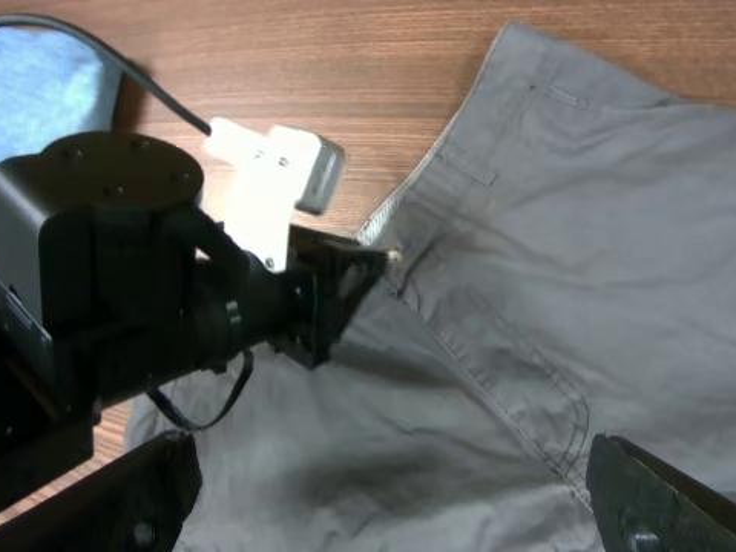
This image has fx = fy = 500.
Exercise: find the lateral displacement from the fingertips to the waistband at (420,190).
Just about 2.0 cm to the right.

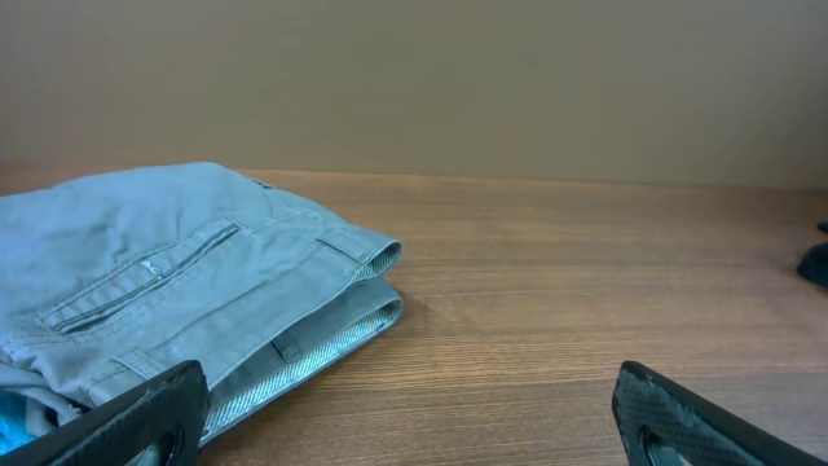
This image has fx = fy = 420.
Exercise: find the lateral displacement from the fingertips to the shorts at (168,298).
Just about 15.9 cm to the left.

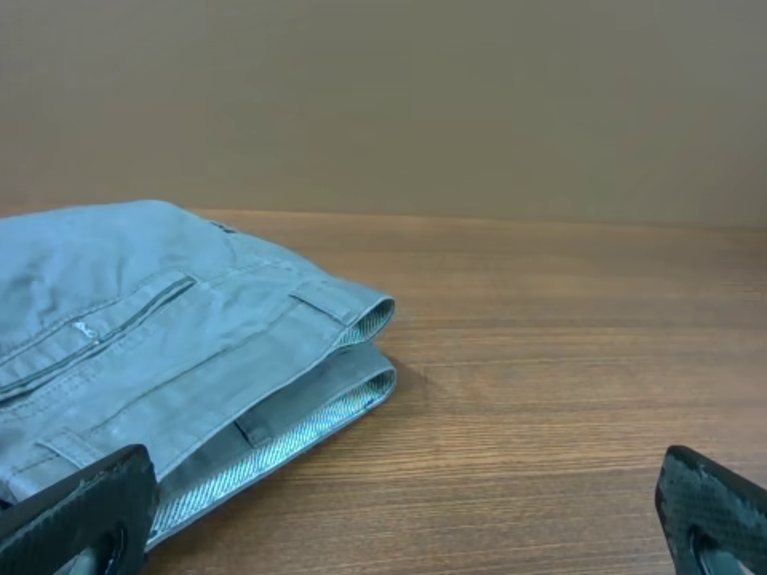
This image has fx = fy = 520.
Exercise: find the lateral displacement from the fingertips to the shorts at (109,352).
Just about 16.4 cm to the left.

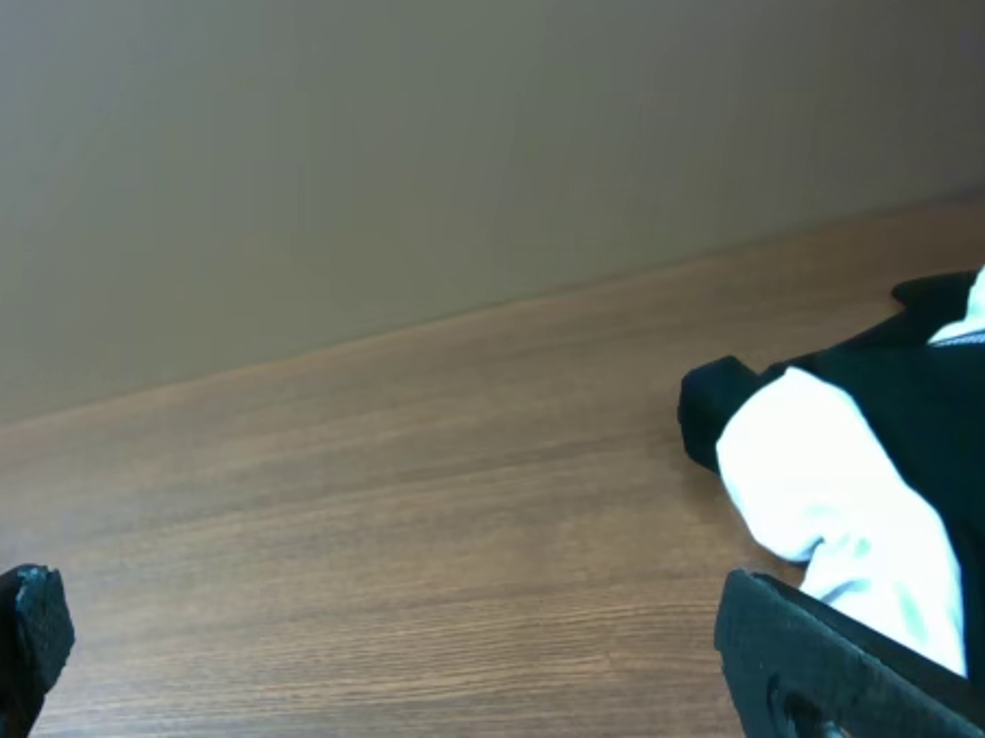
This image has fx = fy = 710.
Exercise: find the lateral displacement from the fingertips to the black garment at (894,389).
Just about 24.3 cm to the right.

